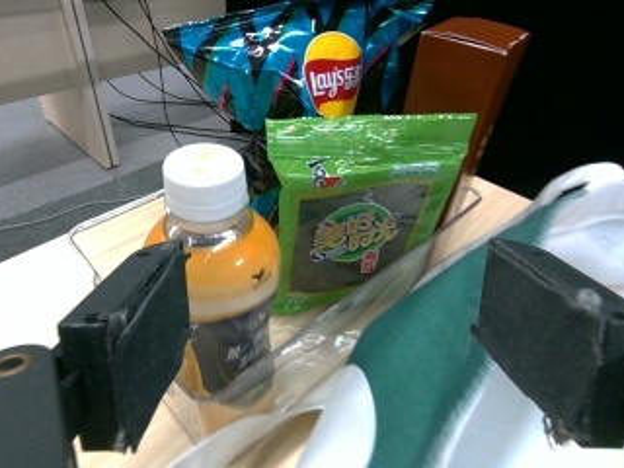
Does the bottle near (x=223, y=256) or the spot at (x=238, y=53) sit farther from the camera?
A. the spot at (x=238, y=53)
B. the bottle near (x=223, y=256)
A
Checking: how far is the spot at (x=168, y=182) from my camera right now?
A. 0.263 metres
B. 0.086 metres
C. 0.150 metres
C
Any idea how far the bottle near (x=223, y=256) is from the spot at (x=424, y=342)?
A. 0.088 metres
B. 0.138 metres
A
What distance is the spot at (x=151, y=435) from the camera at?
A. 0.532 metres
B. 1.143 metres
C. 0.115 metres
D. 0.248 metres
D
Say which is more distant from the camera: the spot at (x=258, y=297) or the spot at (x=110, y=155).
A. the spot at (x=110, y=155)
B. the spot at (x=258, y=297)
A
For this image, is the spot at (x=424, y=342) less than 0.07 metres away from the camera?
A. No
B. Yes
A
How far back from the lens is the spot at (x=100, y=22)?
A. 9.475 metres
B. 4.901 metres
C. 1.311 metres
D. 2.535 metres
C
